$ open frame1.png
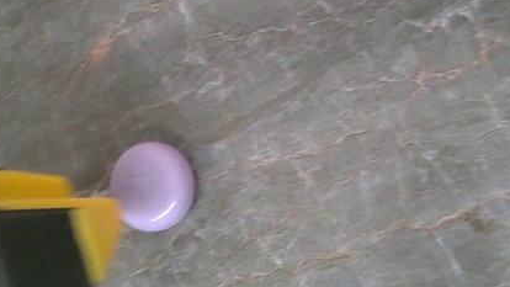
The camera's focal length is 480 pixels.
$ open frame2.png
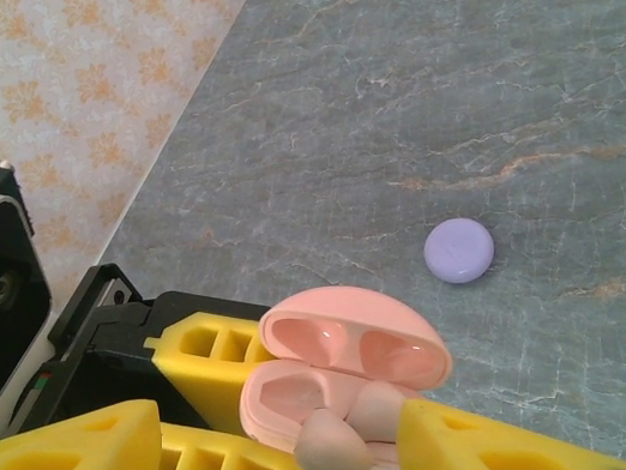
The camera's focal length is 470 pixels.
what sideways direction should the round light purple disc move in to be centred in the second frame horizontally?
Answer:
left
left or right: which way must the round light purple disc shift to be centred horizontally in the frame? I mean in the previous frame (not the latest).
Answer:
right
